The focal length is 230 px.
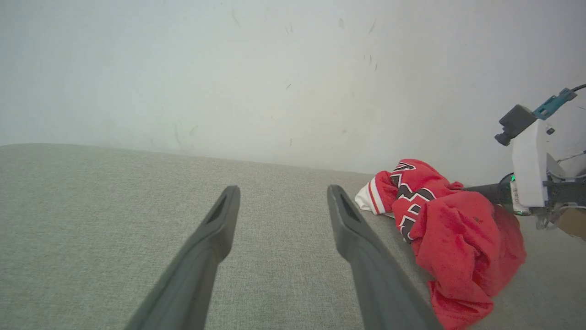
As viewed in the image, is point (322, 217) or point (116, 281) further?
point (322, 217)

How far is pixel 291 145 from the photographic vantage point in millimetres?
562

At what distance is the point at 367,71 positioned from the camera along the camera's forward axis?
49.4 cm

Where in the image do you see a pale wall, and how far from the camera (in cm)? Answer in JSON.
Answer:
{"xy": [274, 68], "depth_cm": 47.2}

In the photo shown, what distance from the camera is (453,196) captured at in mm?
217

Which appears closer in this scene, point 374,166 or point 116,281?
point 116,281

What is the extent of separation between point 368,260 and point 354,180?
1.179ft

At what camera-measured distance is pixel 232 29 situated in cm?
43.0

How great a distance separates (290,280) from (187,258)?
0.160 metres

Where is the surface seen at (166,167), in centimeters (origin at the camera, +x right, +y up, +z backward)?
(-19.0, -1.2, -34.6)

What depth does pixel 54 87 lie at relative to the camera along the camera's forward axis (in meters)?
0.442

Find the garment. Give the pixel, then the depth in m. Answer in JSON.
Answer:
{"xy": [453, 229], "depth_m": 0.200}

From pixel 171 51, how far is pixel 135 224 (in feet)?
1.159

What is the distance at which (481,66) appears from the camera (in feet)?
1.678

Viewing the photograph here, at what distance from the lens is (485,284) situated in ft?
0.626

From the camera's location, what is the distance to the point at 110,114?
18.98 inches

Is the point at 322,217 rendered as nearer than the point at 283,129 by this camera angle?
Yes

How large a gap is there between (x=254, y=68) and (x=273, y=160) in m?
0.219

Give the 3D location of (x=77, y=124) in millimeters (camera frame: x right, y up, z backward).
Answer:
(-472, 78, -484)
